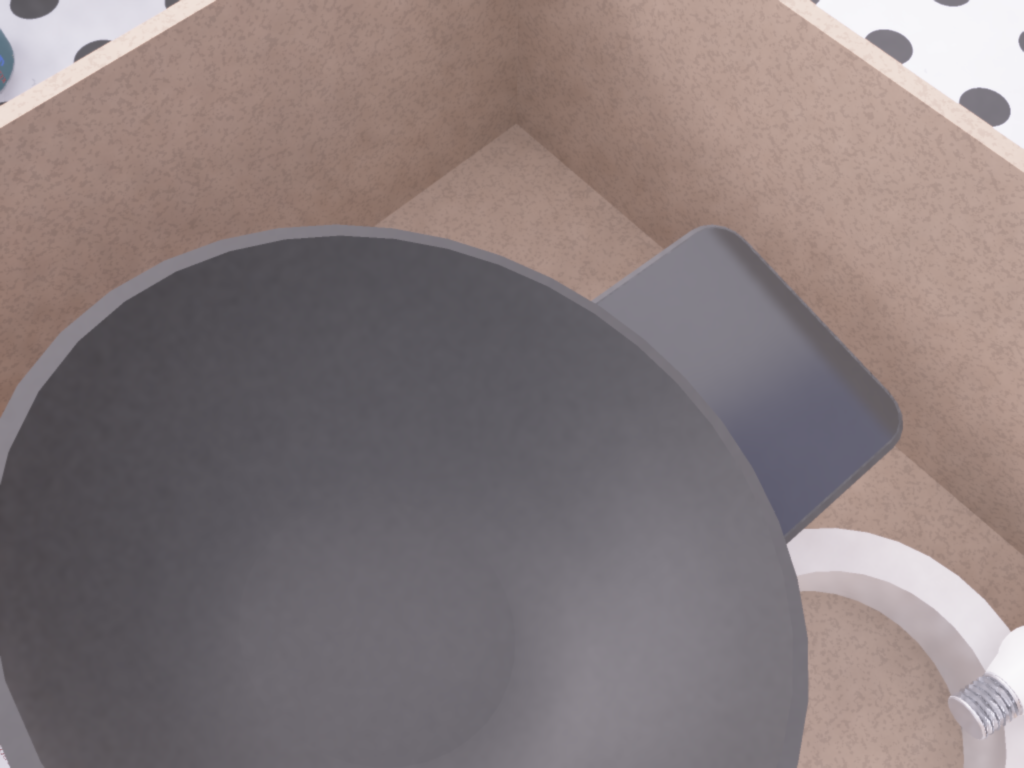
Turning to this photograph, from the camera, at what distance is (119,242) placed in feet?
0.811

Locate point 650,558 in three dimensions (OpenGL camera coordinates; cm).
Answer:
(2.8, -3.5, -18.9)

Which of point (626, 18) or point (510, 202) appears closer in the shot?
point (626, 18)

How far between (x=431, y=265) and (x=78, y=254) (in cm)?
10.7

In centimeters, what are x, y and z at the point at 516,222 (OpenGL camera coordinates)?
(0.2, 5.7, -33.0)

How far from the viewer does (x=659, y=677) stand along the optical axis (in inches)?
6.88

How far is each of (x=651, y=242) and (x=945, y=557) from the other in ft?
0.455

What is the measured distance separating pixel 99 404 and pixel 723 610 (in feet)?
0.383

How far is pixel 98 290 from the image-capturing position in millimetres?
254

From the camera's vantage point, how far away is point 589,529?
196 mm

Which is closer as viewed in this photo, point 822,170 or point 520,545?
point 520,545

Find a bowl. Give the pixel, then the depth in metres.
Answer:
(382, 528), 0.189 metres

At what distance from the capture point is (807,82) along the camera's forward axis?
0.740ft

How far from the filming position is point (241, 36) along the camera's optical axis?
8.97 inches

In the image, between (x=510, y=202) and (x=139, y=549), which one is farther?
(x=510, y=202)

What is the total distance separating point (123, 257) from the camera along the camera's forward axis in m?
0.252

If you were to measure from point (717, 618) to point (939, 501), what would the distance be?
14.6cm

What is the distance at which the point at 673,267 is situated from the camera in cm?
23.2
